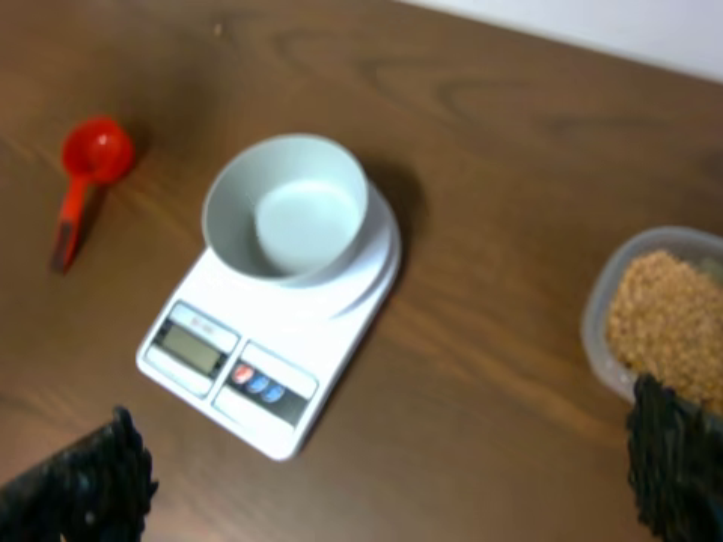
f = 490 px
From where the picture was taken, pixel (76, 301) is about 0.440m away.
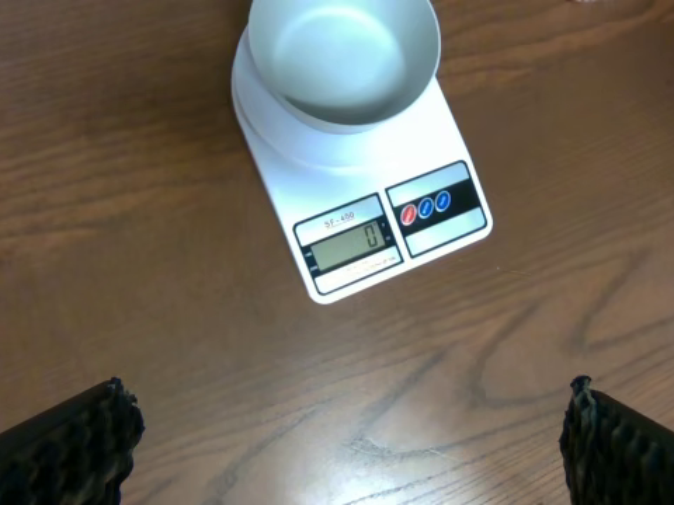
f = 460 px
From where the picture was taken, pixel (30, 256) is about 0.324m away.
